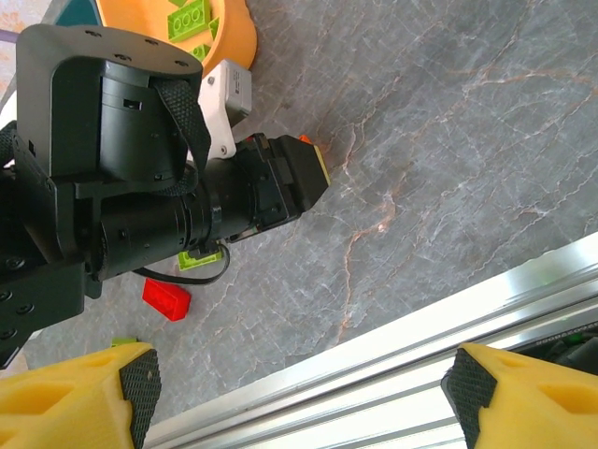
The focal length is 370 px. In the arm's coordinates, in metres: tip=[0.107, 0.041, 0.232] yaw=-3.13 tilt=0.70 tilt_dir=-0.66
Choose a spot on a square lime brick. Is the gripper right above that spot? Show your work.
Square lime brick: at (190, 21)
Spot straight below the gripper: (464, 257)
Error right in the image ≈ -0.287 m
Error up in the image ≈ 0.252 m
Image right, in the arm's axes = (cos(yaw), sin(yaw)) = (cos(-3.13), sin(-3.13)) = (-1.000, -0.012)
Image up, in the arm's axes = (-sin(yaw), cos(yaw)) = (0.012, -1.000)
Move = error right * image right + error up * image up = -0.287 * (-1.000, -0.012) + 0.252 * (0.012, -1.000) = (0.290, -0.249) m
Target = tip + move = (0.107, 0.041) + (0.290, -0.249) = (0.397, -0.208) m
Distance to move = sqrt(0.290^2 + (-0.249)^2) = 0.382 m
Lined up (within 0.02 m)? 0.382 >= 0.02, so no
